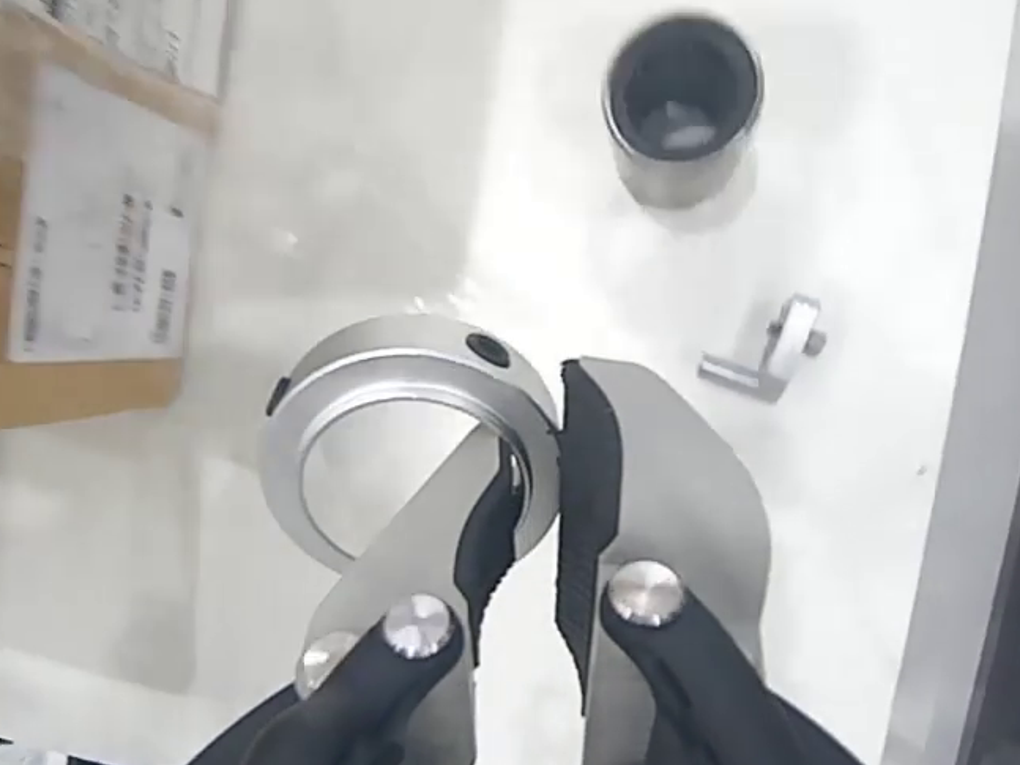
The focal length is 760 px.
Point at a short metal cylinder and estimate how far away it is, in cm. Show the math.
Position in the image: (683, 92)
Endpoints: (604, 111), (759, 111)
Apparent span = 759 - 604 = 155 px
Real span: about 5.0 cm
Distance from the camera = focal length * real span / apparent span = 760 * 5.0 / 155 = 24.5 cm
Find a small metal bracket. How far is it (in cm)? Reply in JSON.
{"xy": [795, 335], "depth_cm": 28.5}
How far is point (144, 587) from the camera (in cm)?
36.7
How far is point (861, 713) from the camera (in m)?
0.320
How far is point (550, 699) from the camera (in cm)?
34.1
